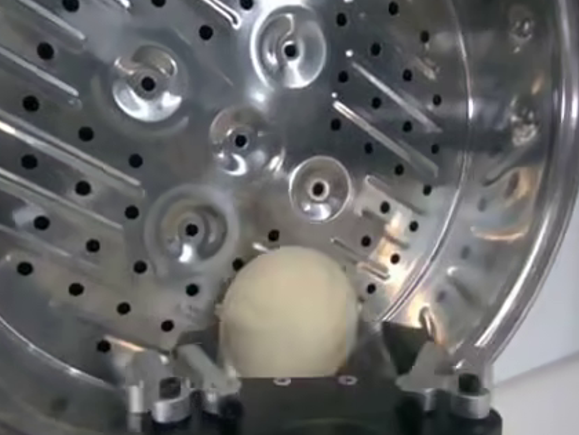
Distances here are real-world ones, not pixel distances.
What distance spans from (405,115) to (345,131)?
40 mm

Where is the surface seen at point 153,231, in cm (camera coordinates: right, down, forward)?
(-6.8, 0.7, 22.7)

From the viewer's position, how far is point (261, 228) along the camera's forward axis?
246mm

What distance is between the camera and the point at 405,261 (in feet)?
0.928

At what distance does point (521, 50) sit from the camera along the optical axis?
23.3 cm

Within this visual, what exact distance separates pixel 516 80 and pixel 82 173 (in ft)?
0.737

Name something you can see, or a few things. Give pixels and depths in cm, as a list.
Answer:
- baozi (287, 307): 23.0 cm
- steamer floor (115, 176): 21.5 cm

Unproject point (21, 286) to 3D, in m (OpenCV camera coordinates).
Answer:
(-0.127, 0.033, 0.211)

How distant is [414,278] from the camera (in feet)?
0.939

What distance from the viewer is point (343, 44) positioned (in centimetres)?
24.1

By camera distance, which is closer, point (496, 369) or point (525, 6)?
point (525, 6)

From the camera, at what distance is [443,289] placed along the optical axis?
10.52 inches

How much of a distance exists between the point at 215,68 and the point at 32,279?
0.134 meters

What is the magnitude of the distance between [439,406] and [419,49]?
19.2cm

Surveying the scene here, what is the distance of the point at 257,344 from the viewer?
22.9cm

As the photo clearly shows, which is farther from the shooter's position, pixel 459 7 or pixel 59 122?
pixel 459 7

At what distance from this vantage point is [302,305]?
23.1cm
